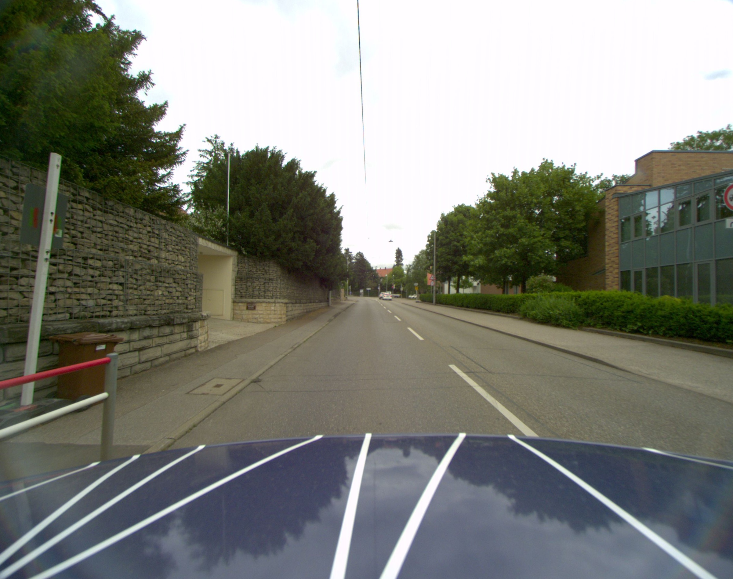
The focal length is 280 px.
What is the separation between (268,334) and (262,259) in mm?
3971

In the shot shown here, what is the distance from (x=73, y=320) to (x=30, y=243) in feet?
4.75

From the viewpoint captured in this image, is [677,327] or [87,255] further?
[677,327]

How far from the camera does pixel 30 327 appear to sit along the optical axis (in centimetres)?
350

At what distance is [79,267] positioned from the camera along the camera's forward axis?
4066 millimetres

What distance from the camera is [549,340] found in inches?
352

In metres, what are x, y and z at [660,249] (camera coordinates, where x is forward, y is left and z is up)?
(13.27, -14.13, 1.89)

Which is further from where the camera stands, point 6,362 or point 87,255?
point 87,255

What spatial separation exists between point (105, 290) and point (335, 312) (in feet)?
55.5

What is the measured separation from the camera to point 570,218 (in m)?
18.2

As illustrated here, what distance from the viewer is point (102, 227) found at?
467cm

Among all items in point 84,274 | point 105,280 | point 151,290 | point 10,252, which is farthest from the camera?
point 151,290

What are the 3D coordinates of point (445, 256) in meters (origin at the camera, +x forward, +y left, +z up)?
(32.90, -9.37, 3.87)

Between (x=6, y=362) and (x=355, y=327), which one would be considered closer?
(x=6, y=362)

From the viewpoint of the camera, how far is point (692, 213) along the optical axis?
39.1 feet

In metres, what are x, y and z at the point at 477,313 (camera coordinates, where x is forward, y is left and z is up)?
(18.35, -7.37, -1.63)

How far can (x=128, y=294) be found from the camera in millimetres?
4928

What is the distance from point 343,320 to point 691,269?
16197mm

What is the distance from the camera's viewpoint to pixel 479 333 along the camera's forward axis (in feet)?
35.3

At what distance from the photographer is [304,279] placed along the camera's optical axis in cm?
1917

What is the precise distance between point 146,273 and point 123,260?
1.39ft

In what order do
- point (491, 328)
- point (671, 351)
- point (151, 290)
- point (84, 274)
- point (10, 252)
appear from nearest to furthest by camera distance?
1. point (10, 252)
2. point (84, 274)
3. point (151, 290)
4. point (671, 351)
5. point (491, 328)

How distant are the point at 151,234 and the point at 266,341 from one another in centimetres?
458
